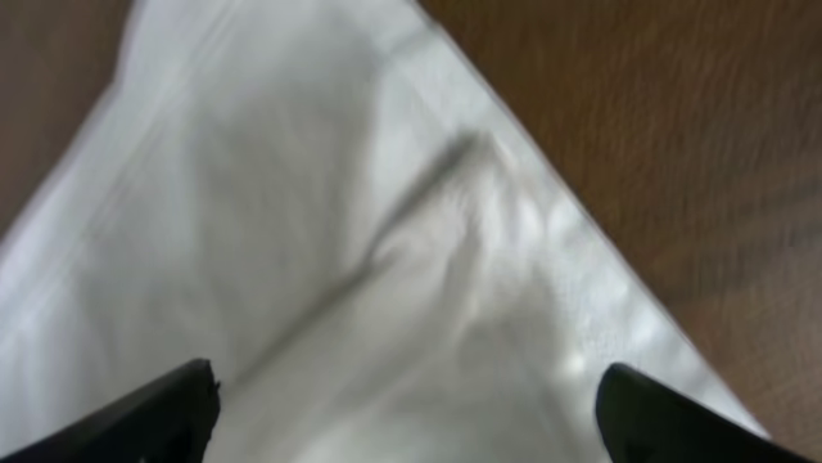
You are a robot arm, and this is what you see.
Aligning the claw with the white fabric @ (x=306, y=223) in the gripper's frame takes 1.6 inches left and 0.1 inches up.
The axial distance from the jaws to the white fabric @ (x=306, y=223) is 3.3 inches.
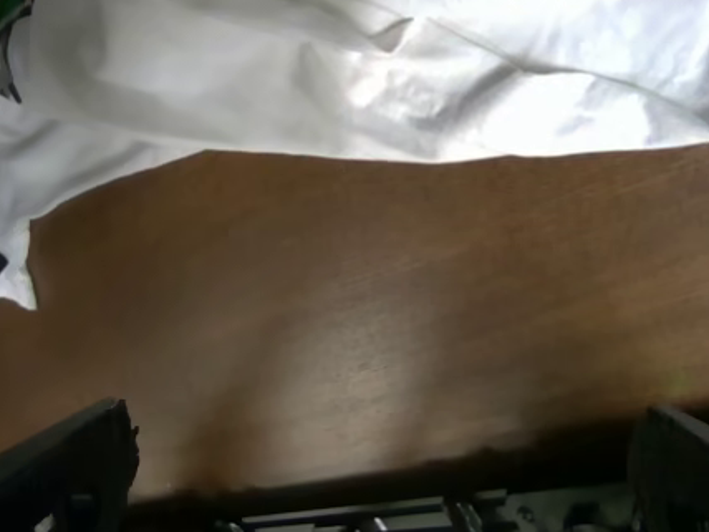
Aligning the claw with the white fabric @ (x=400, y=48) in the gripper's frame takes 0.3 inches right and 1.8 inches up.
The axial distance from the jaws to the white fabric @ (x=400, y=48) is 7.6 inches.
